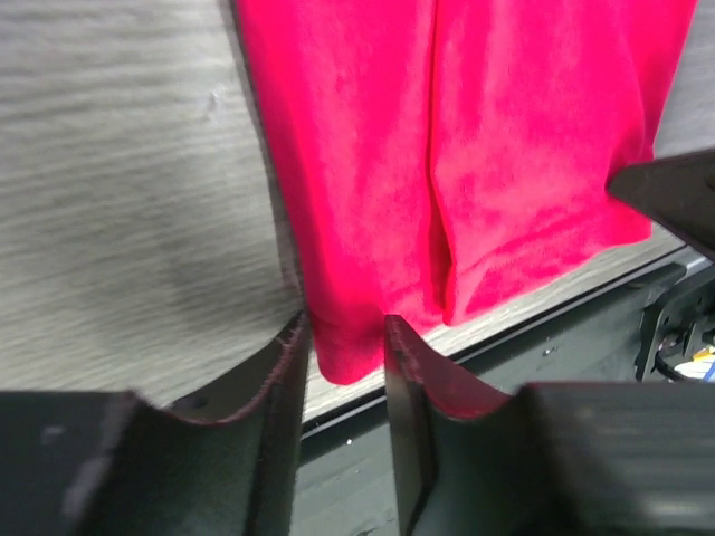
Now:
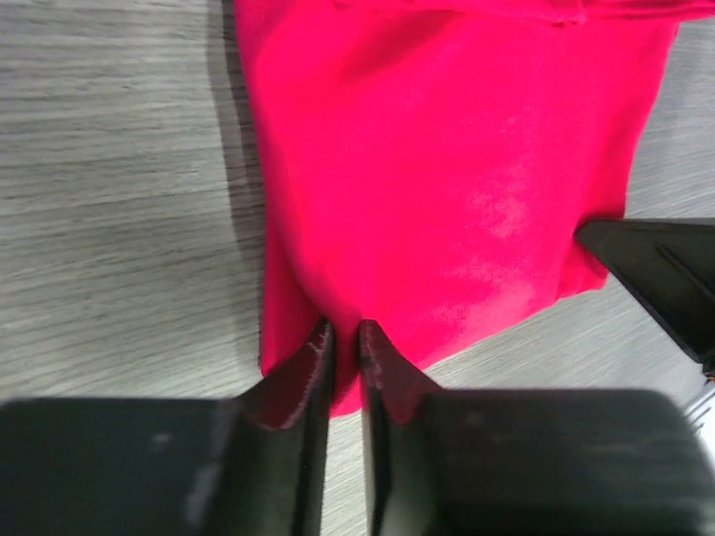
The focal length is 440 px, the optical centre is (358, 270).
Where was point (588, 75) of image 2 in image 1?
out of view
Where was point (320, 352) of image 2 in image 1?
on the gripper
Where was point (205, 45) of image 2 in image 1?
out of view
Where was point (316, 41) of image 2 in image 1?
out of view
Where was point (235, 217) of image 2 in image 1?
moved
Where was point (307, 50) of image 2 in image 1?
out of view
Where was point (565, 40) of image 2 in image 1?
out of view
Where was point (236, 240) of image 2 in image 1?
moved
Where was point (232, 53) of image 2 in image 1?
out of view
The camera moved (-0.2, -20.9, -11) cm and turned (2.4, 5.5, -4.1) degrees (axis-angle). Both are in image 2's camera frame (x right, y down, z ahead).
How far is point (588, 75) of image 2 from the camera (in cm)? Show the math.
In image 1: out of view, so can't triangulate
Estimated depth ~ 18.8 cm
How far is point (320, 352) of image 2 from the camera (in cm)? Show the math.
In image 1: it moves with the camera, so can't triangulate
Estimated depth ~ 10.7 cm
